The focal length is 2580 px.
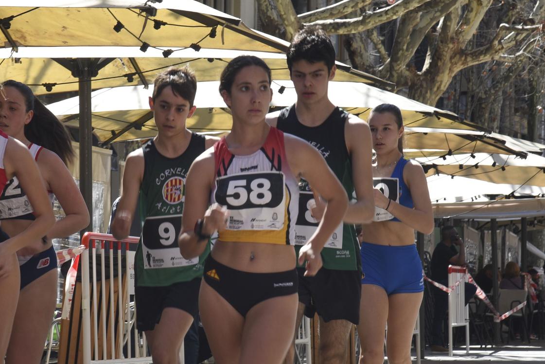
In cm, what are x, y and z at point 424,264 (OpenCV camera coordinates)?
(295, 160, 5008)

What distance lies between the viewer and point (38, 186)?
38.6 feet

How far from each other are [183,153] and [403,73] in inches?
1185

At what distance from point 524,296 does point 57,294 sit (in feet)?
130

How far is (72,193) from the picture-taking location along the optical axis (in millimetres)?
12307

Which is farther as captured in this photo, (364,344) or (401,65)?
(401,65)

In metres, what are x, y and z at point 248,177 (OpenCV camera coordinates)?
(-0.10, -0.02, 10.58)

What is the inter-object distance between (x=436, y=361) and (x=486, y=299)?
8.98 metres

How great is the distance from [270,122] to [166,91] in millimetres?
923

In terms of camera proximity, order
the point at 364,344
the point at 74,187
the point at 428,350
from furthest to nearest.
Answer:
the point at 428,350
the point at 364,344
the point at 74,187

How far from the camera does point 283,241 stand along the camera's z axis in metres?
10.6

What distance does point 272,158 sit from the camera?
1071 cm

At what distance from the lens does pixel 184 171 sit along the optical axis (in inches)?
533

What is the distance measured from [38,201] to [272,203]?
158 centimetres

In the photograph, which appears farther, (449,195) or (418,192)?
(449,195)

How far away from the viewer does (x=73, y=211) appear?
485 inches

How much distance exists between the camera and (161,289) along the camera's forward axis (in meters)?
13.4

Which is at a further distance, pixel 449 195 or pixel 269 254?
pixel 449 195

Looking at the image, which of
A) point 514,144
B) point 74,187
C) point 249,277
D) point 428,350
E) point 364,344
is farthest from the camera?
point 428,350

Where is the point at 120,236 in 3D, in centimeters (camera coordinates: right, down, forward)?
(-79, 28, 1344)

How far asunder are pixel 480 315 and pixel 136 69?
82.5ft

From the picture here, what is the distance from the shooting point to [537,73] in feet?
229

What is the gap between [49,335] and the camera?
1505cm
